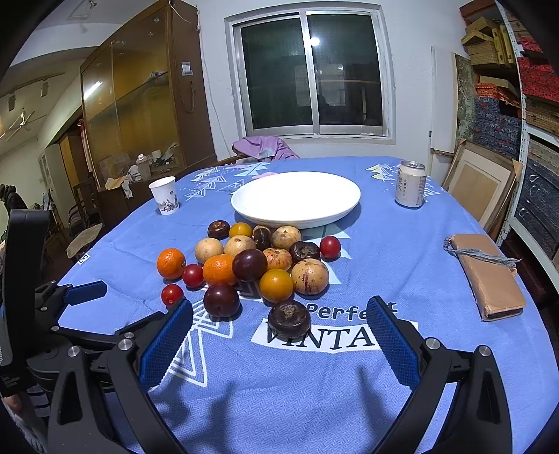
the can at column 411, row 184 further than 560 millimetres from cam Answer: no
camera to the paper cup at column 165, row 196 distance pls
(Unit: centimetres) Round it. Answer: 47
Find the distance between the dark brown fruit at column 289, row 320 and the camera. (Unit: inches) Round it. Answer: 8
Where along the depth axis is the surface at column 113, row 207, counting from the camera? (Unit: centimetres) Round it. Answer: 138
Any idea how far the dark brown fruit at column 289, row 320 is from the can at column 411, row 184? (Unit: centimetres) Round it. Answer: 36
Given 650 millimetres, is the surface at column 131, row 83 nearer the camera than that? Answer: no
